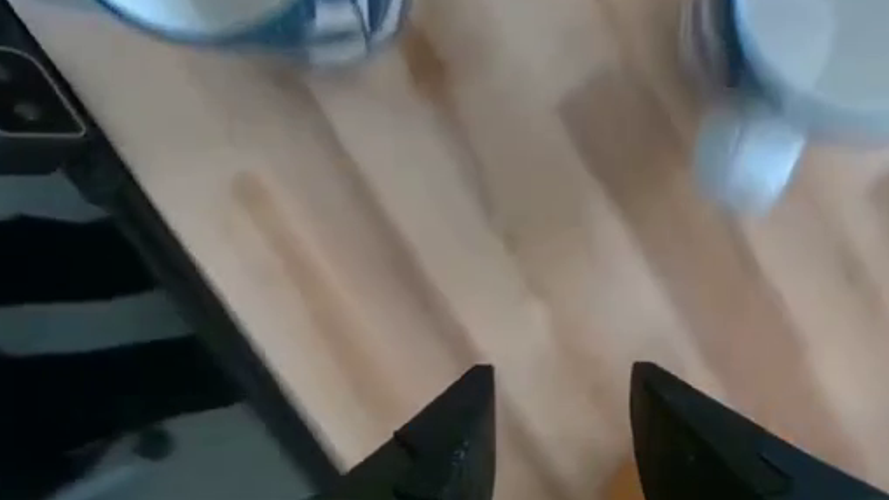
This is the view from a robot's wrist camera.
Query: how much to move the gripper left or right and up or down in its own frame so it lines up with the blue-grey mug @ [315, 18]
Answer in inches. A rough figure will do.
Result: 3 to the left / 3 up
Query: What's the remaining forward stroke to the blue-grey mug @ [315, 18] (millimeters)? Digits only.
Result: 80
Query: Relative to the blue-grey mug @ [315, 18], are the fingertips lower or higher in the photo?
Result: lower
